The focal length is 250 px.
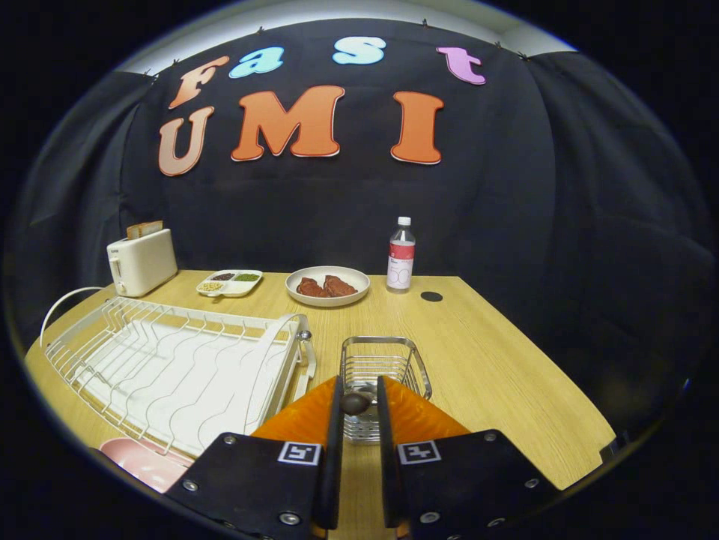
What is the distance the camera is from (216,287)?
51.2cm

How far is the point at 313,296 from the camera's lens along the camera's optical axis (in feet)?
1.599

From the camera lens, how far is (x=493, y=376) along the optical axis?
27.4 cm

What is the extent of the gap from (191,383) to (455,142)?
0.866 m

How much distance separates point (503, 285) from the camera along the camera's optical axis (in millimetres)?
742

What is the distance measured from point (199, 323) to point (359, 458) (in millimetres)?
362

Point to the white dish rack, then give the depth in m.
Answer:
(171, 367), 0.237 m

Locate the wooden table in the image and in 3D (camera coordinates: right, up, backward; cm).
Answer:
[508,376], at (21.2, -16.9, -26.9)

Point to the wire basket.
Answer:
[386, 366]

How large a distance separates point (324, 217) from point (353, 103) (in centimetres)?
42.1

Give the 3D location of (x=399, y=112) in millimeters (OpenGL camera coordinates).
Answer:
(117, 533, -576)

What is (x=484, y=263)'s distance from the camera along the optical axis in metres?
0.721

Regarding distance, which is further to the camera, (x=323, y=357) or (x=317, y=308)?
(x=317, y=308)

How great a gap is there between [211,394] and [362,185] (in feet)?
2.139

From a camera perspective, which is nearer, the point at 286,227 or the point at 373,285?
the point at 373,285

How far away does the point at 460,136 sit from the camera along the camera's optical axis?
59.2cm

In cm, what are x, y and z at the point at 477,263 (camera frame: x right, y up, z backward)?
(37.7, 2.6, -72.3)

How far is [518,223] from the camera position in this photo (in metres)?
0.668

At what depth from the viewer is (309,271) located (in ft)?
2.025

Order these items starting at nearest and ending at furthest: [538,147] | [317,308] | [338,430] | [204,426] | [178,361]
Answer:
[338,430] < [204,426] < [178,361] < [317,308] < [538,147]
